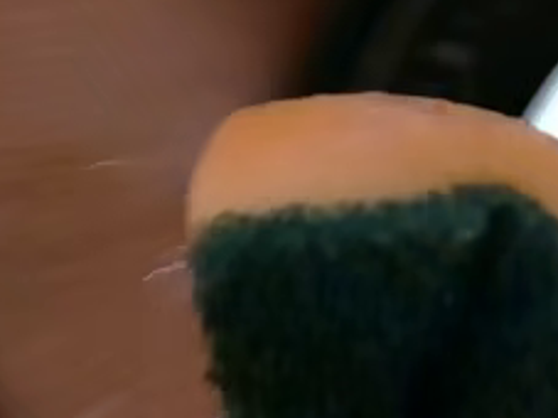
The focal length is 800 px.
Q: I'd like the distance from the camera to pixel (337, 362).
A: It's roughly 7cm from the lens.
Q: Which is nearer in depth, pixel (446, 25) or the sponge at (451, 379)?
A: The sponge at (451, 379) is nearer.
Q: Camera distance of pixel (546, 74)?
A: 20cm or so.
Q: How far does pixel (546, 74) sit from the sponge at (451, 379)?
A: Roughly 15cm in a straight line.
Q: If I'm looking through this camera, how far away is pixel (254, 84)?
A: Depth: 21cm.
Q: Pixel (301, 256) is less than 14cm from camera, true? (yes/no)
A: Yes.
